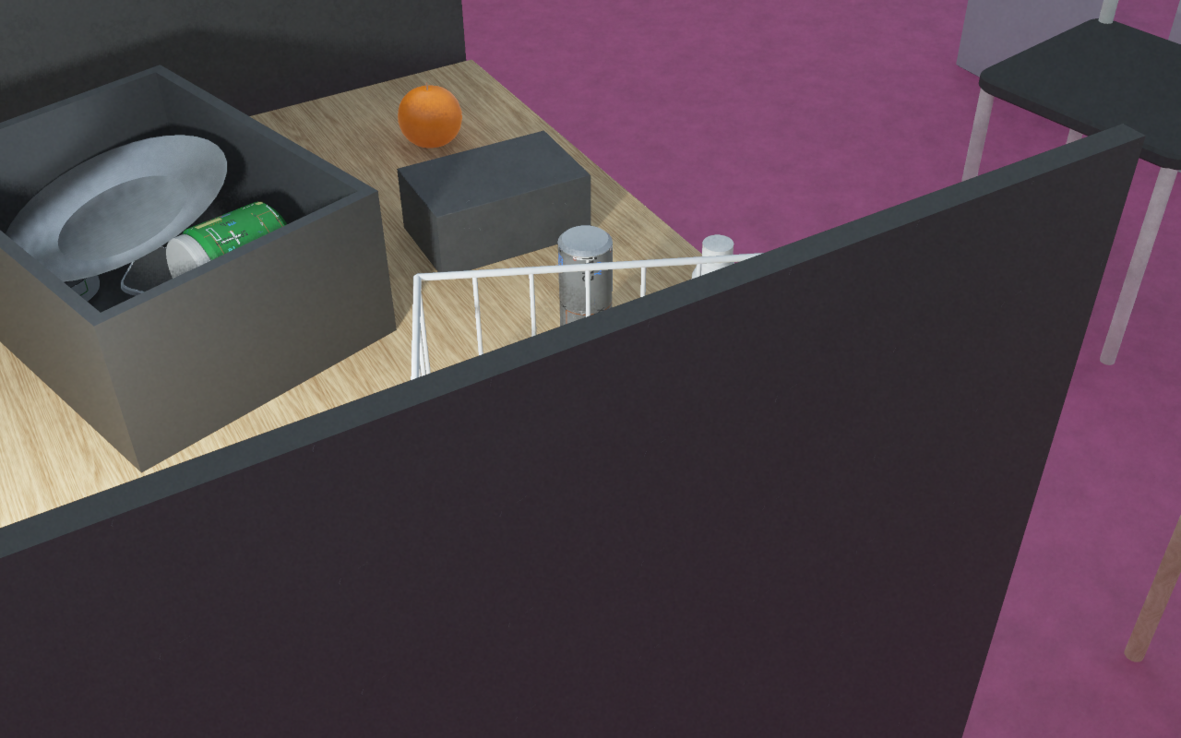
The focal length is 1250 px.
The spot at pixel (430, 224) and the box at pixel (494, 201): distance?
0.07 m
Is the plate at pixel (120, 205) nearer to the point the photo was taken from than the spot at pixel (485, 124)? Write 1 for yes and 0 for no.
1
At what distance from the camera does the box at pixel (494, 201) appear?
1.37 m
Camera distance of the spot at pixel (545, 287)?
1.38 m
